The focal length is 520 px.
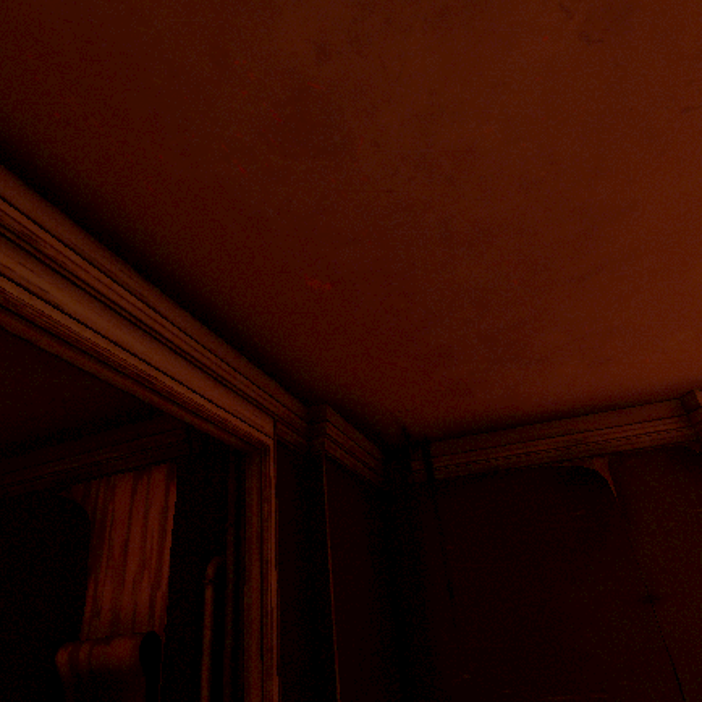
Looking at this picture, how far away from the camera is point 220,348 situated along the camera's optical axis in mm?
4297

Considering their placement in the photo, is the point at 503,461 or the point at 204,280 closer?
the point at 204,280

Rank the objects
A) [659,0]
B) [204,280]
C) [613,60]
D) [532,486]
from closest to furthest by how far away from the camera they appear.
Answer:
[659,0] → [613,60] → [204,280] → [532,486]

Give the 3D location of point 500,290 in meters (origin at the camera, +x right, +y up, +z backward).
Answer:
(1.15, 0.46, -4.13)

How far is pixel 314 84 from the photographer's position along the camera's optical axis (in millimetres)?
2539

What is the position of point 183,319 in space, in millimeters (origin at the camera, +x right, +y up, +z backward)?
(-1289, 234, -3905)

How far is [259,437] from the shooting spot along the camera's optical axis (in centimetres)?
460

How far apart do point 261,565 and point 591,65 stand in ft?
13.1

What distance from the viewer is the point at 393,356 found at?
4.89 m

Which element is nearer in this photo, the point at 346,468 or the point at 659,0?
the point at 659,0

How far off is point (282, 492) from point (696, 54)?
4221mm

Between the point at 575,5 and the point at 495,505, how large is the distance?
5.39 metres

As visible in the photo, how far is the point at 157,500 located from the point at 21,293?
315 centimetres

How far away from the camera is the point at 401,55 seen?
2.47 metres

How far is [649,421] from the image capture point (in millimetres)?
6316

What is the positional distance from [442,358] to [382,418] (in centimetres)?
144

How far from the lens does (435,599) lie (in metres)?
6.14

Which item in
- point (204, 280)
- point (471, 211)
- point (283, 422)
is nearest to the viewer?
point (471, 211)

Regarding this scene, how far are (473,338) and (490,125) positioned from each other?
7.28ft

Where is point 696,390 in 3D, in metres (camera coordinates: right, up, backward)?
(3.95, -0.47, -6.17)

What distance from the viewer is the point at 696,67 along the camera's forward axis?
8.81ft

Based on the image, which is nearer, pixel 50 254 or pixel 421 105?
pixel 421 105

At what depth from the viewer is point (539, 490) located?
21.0 ft
